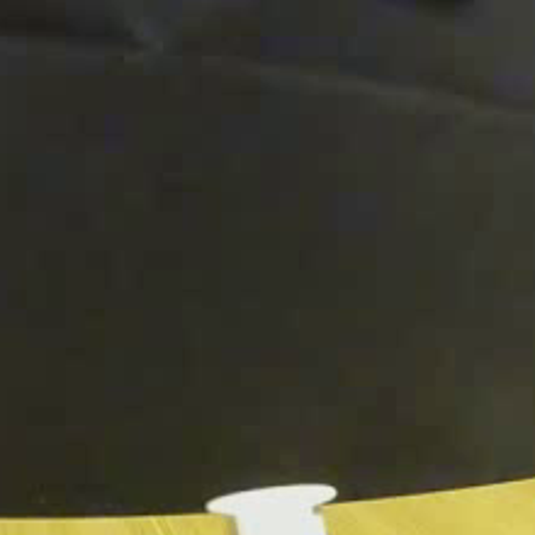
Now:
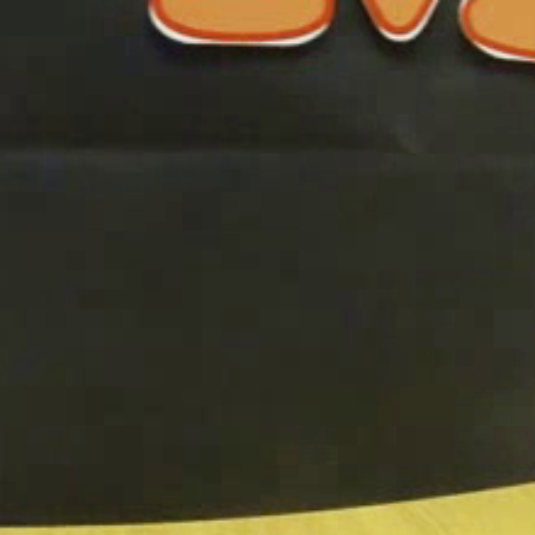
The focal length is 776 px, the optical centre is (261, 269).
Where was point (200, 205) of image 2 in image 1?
out of view
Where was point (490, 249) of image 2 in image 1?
[249, 189]
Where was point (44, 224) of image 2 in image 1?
out of view
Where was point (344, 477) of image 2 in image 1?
[43, 478]
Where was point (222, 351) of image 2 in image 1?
out of view
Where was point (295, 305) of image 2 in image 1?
out of view
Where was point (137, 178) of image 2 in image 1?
out of view
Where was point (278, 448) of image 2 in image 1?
out of view
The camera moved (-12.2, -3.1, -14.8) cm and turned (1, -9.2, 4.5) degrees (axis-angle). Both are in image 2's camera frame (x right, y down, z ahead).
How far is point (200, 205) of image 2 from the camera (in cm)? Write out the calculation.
Match in image 1: out of view, so can't triangulate
Depth by eye ~ 55.8 cm
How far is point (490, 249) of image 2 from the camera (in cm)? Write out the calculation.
Match in image 1: (249, 189)
Lens distortion: too large to triangulate
Depth by eye ~ 61.4 cm
